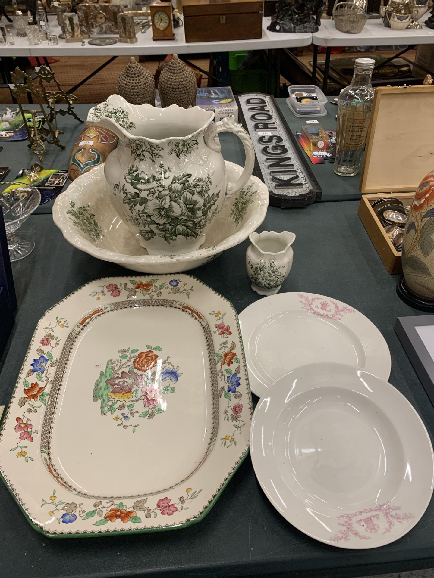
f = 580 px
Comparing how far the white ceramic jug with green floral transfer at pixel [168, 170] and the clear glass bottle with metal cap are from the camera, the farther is the clear glass bottle with metal cap.
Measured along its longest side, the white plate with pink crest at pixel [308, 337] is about 0.25 m.
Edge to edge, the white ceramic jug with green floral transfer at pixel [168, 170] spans 0.30 m.
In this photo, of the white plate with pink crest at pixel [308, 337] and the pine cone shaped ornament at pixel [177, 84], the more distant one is the pine cone shaped ornament.
